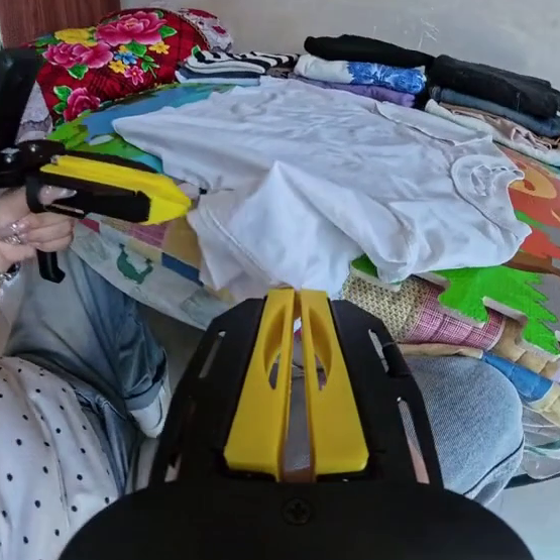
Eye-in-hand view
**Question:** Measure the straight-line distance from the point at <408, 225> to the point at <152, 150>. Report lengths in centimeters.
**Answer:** 45.4 centimeters

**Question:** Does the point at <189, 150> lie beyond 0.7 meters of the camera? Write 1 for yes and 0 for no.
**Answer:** 0

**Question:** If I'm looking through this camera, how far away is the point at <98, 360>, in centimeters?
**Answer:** 47.3 centimeters

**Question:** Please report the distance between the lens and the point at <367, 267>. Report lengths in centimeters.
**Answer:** 26.4 centimeters

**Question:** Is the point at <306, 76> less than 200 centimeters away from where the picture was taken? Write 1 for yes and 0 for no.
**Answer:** 1

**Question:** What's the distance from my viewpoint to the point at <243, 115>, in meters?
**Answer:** 0.544 meters

